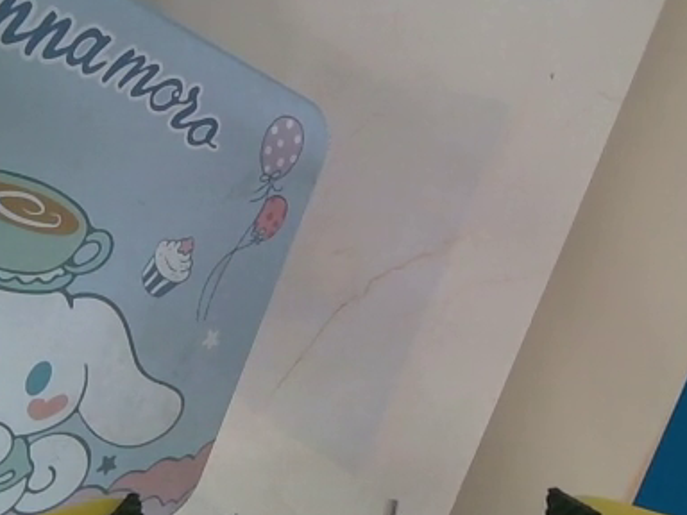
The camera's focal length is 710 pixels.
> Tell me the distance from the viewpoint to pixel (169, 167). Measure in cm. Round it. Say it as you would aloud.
Sixteen centimetres.
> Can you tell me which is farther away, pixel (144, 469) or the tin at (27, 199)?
Pixel (144, 469).
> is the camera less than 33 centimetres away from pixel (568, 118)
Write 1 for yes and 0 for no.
0
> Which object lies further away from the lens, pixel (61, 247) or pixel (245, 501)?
Pixel (245, 501).
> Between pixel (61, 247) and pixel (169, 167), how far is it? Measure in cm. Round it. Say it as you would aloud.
Three centimetres.
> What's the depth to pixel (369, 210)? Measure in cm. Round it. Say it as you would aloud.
Thirty-seven centimetres.
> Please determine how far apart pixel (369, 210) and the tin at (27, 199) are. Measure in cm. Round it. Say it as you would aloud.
Twenty-four centimetres.
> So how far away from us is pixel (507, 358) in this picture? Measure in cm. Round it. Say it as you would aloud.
Sixty centimetres.
